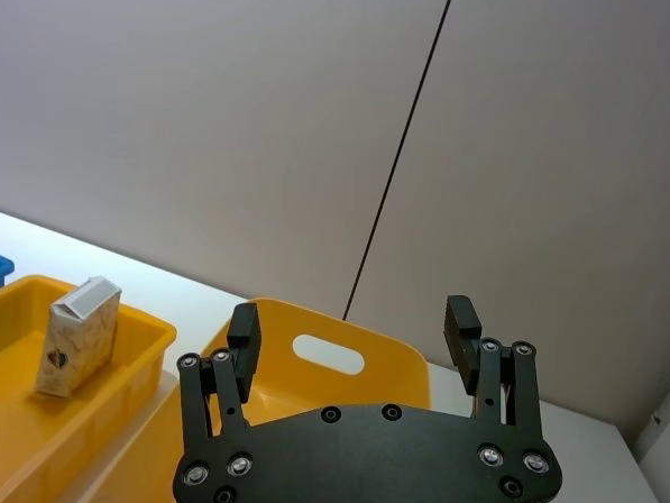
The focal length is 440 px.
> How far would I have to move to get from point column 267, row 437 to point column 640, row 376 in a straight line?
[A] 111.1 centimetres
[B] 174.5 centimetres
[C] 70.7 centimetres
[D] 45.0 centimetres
C
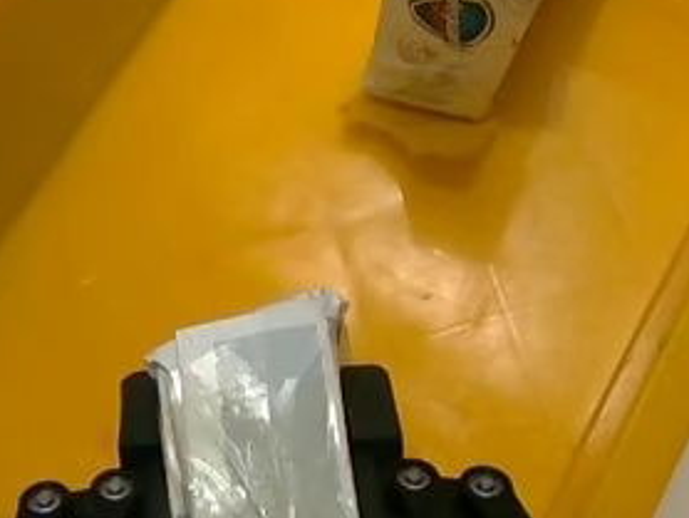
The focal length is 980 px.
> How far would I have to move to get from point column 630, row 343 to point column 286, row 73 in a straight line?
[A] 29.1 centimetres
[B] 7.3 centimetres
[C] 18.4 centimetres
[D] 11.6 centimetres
D
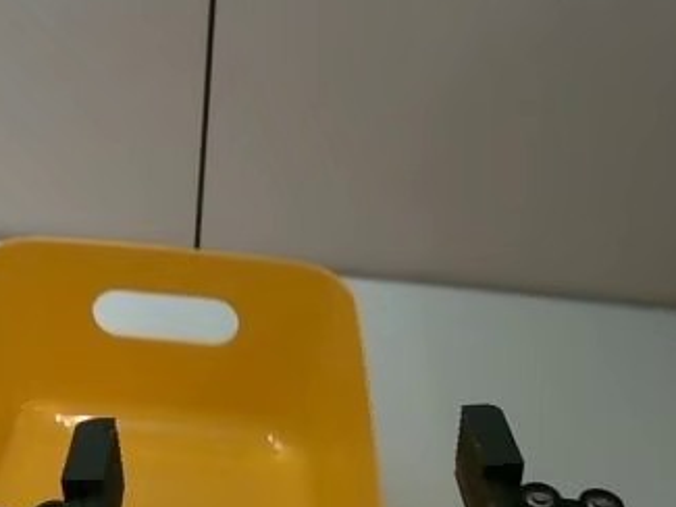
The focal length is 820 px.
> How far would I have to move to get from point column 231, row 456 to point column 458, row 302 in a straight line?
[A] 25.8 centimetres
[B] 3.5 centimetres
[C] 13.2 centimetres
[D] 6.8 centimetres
A
